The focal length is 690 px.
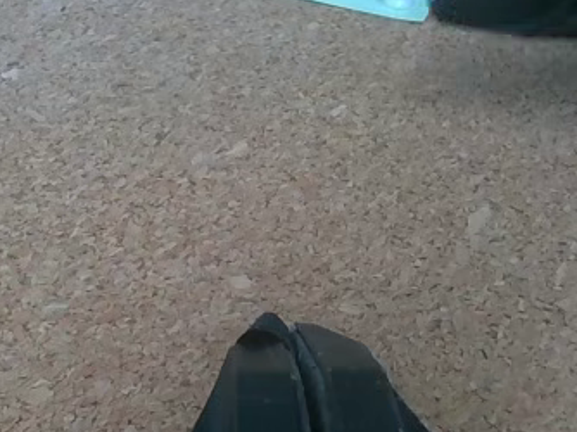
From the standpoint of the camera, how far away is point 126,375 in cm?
10.1

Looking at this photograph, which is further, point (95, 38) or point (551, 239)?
point (95, 38)

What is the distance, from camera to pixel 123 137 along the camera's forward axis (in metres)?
0.143

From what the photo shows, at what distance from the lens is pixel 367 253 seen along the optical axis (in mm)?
122

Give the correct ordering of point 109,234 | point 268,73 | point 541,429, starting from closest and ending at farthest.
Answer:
point 541,429 < point 109,234 < point 268,73

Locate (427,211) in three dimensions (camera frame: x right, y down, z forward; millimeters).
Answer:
(26, 0, 130)

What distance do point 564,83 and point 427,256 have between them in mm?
66

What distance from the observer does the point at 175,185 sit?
132 millimetres

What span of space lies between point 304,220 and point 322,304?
0.020 meters

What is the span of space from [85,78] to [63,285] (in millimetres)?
63

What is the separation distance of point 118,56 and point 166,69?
0.014 m

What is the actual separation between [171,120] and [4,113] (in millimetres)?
38

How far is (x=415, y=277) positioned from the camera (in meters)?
0.118

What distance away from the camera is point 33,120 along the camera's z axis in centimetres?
14.6

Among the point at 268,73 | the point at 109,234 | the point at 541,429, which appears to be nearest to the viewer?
the point at 541,429

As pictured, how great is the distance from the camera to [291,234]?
124 mm

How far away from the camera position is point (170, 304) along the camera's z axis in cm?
11.1

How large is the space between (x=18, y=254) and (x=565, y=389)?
0.094 metres

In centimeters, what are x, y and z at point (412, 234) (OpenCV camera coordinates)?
(2.2, 0.4, 12.6)

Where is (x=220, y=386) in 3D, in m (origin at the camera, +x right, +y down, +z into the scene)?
(-0.009, 0.021, 0.082)

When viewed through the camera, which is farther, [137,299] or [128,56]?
[128,56]

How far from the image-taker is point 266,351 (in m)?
0.087
